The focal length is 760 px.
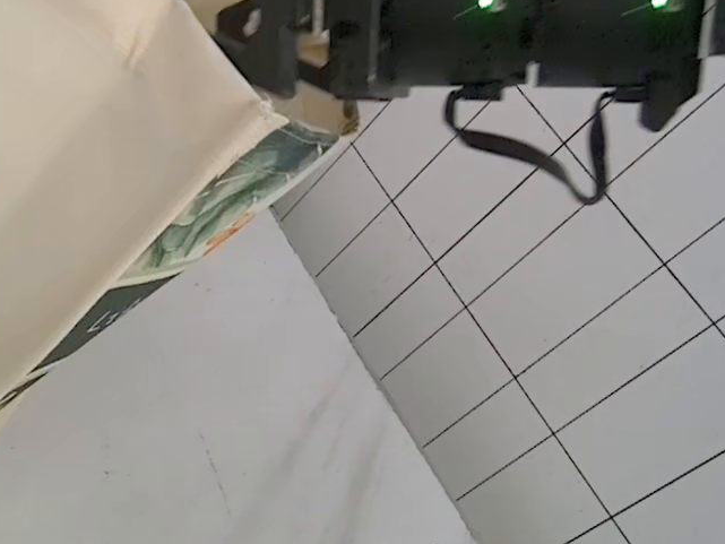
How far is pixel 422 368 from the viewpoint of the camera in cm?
81.6

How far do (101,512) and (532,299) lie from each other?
0.470 meters

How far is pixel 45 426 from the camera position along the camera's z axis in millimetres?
428

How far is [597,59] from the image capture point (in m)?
0.292

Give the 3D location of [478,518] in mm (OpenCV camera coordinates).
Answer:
(108, 229, 789)

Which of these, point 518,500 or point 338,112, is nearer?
point 338,112

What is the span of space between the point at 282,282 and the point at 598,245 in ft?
0.945

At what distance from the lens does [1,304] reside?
0.300 m

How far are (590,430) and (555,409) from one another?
0.033 m

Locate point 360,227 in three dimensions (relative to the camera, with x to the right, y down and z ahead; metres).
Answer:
(-0.008, -0.045, 0.851)

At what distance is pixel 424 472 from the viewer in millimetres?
735

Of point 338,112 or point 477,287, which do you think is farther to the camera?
point 477,287

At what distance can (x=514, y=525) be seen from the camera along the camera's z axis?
77.1cm

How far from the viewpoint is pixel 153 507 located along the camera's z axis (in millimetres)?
456

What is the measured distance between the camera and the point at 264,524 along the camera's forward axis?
525mm

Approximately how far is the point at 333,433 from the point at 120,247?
0.404m

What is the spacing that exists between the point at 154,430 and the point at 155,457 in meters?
0.021

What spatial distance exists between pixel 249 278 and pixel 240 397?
0.497 ft

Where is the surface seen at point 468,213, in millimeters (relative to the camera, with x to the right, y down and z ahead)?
(99, -54, 794)

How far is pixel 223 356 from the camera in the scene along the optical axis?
606 mm
